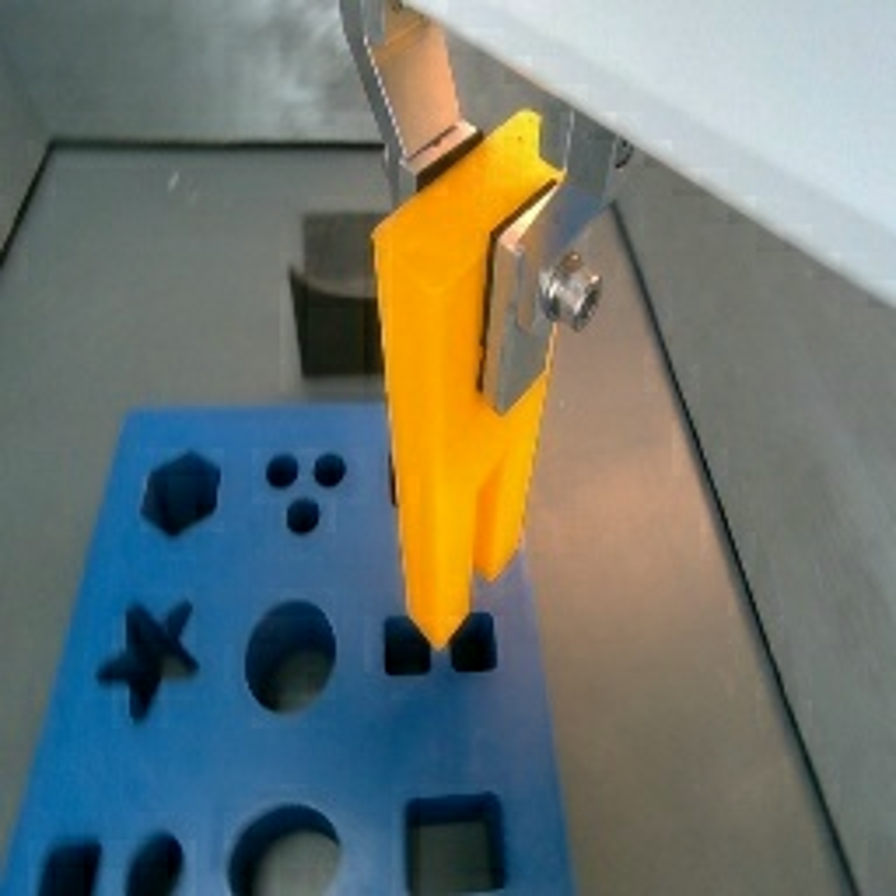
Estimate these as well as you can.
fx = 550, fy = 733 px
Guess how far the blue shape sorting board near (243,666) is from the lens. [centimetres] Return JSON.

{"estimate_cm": 25.8}

